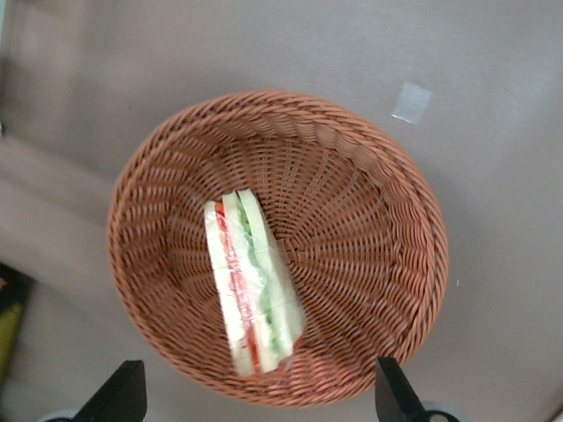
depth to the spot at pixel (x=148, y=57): 35.0 centimeters
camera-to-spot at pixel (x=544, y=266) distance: 35.8 centimeters
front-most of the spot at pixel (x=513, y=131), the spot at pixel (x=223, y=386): The spot at pixel (x=513, y=131)
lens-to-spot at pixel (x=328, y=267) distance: 37.5 centimeters
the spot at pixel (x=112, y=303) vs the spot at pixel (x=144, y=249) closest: The spot at pixel (x=144, y=249)
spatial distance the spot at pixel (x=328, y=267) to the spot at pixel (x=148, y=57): 25.2 centimeters
